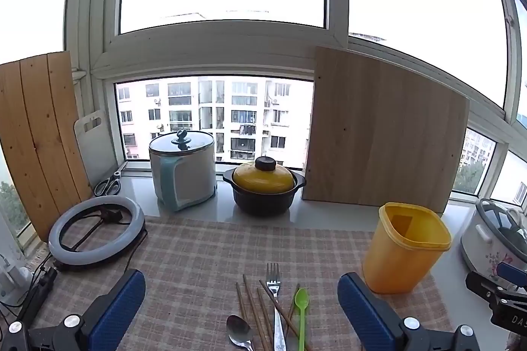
Starting from the centre of the picture, which direction leads away from the yellow plastic container at pixel (390, 265), left or right?
left
Which way, right or left, should the white pot at pixel (182, 157) be pushed, as seen from the camera, to bring it to the middle of the picture?
right
Suppose the photo fades out column by column, beginning on the left. Is the white pot at pixel (182, 157) gone before the middle of the picture?
yes
